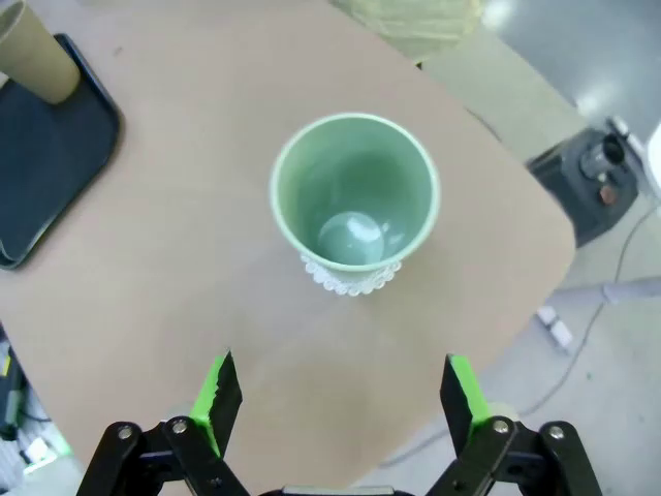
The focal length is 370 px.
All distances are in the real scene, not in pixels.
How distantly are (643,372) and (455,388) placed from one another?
5.545 feet

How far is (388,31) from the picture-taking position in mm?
594

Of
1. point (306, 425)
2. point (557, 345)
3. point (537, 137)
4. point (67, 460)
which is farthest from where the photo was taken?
point (537, 137)

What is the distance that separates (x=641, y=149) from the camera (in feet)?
4.010

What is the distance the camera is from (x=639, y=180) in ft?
4.070

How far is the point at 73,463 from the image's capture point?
45.0cm

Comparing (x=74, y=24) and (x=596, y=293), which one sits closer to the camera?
(x=74, y=24)

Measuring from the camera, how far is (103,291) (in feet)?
1.143

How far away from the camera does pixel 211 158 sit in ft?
1.196

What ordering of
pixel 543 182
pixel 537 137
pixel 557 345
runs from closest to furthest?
1. pixel 543 182
2. pixel 557 345
3. pixel 537 137

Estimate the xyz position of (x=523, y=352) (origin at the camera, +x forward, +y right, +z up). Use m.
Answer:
(1.173, 0.673, -0.327)

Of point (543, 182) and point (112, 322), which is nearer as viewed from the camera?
point (112, 322)

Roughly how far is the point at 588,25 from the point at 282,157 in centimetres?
219.8

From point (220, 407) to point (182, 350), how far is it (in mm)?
255

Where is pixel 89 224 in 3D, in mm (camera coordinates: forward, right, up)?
(360, -274, 40)

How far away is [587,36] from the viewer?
1361 millimetres

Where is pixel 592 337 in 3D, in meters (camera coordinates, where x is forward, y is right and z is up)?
(1.165, 0.994, -0.295)

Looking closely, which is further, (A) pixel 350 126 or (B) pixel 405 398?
(B) pixel 405 398

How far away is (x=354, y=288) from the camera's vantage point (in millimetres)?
338

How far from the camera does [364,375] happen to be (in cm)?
32.9

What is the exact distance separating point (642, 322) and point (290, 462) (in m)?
1.582

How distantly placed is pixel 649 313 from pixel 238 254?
1668mm

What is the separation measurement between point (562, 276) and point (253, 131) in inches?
13.92
